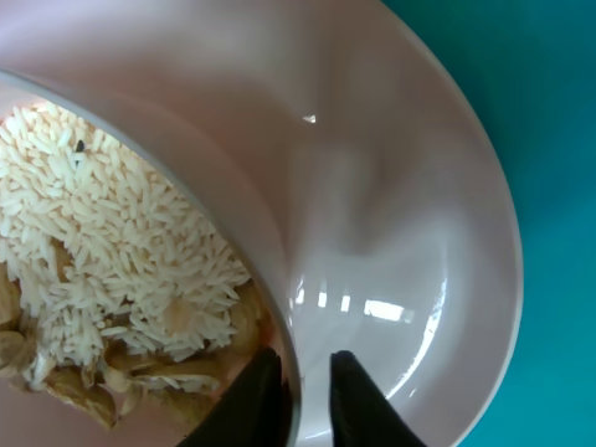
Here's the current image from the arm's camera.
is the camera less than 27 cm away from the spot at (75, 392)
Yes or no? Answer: yes
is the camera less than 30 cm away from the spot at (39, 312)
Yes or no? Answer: yes
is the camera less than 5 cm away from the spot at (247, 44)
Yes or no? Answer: no
